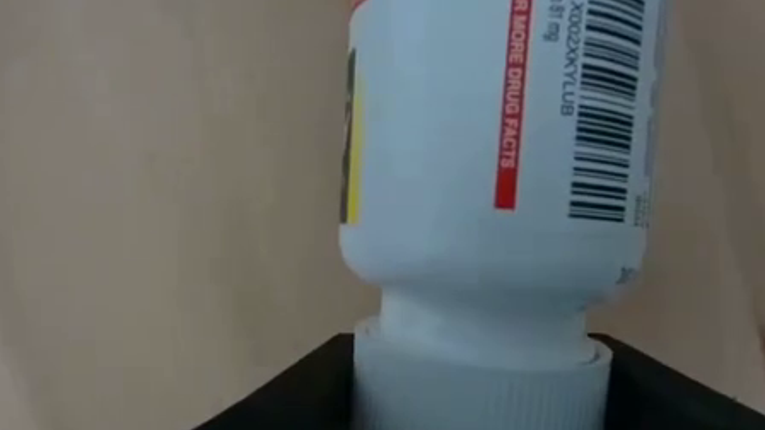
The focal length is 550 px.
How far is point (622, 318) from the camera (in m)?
0.128
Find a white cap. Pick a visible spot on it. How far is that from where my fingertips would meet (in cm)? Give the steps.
Where the fingertips would meet: pixel (478, 365), depth ≈ 11.0 cm
White cap: pixel (475, 425), depth ≈ 8.0 cm
Forward = object depth − fingertip depth = 8.0 − 11.0 = -3.0 cm
Right of the fingertips ≈ -0.3 cm
Down from the fingertips ≈ 0.4 cm
Total distance = √(forward² + right² + down²) = √((-3.0)² + (-0.3)² + 0.4²) = 3.0 cm
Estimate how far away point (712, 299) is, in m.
0.125
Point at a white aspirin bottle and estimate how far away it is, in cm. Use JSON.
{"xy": [504, 57], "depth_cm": 7.4}
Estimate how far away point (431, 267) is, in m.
0.078
